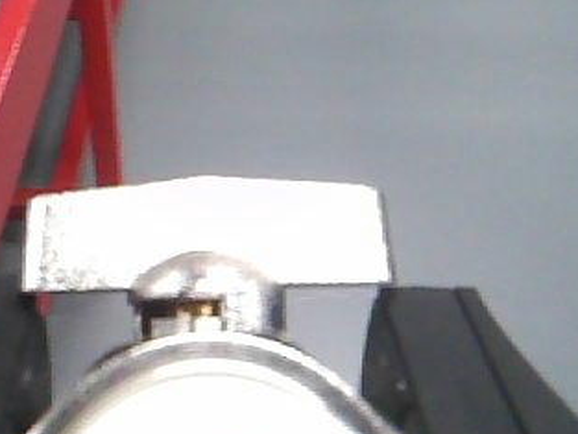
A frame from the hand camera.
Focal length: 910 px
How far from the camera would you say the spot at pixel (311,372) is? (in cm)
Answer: roughly 10.5 cm
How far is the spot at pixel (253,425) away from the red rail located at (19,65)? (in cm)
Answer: roughly 65.1 cm
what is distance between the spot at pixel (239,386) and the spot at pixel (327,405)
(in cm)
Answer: roughly 0.9 cm
